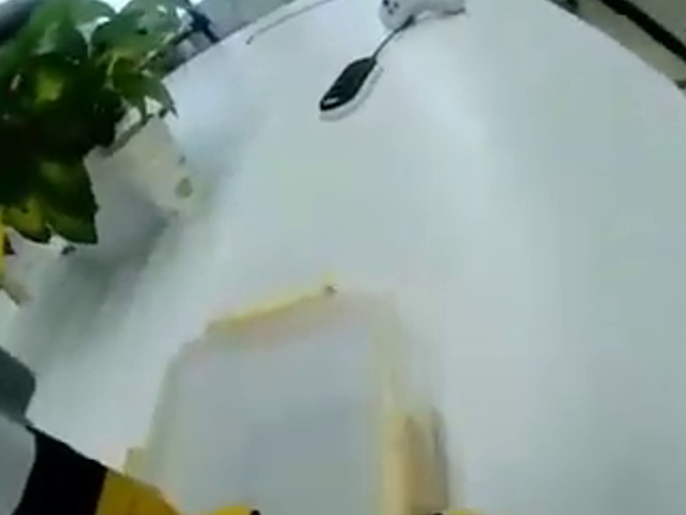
Question: Please tell me the depth of the spot at pixel (82, 225) as seen from the camera. [mm] Answer in a sentence.
Answer: I'd say 375 millimetres.

Question: Is the spot at pixel (460, 139) further away from the camera than the spot at pixel (556, 413)?
Answer: Yes.

Question: Guess how far the spot at pixel (349, 39) is from the lens. [mm] Tell me briefly.
Answer: Approximately 670 millimetres.

Question: The spot at pixel (625, 342) is how far from the camera? [mm] Tell me briefly.
Answer: Estimated at 168 millimetres.

Question: For this image, determine the depth of the spot at pixel (30, 281). [mm] Tell me briefly.
Answer: Estimated at 607 millimetres.

Question: Measure the straight-line distance from the spot at pixel (586, 389) to the spot at pixel (30, 281). [mm] Tell me briefly.
Answer: Roughly 756 millimetres in a straight line.

Question: how far away is the spot at pixel (586, 389) from the camera in this shot
[mm] Tell me briefly.
Answer: 164 millimetres, roughly.

